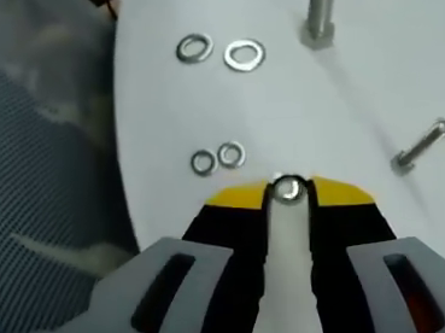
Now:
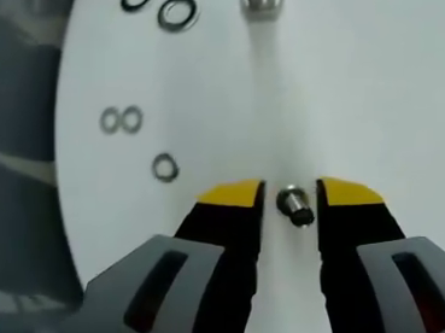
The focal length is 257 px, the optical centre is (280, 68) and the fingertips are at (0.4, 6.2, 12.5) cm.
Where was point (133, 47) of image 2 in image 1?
[207, 91]
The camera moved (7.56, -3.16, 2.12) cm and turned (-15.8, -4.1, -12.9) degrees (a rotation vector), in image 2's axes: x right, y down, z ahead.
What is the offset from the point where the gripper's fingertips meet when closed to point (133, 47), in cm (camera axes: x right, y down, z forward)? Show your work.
In image 1: (207, 91)
Lens distortion: too large to triangulate
Depth ≈ 17.8 cm
Right of the camera ≈ -11.6 cm
Down from the camera ≈ -1.7 cm
From the fingertips = (right, down, depth) - fingertips = (-11.6, -1.7, 17.8) - (0.4, 6.2, 12.5) = (-12.0, -7.9, 5.3) cm
Between the fingers? no
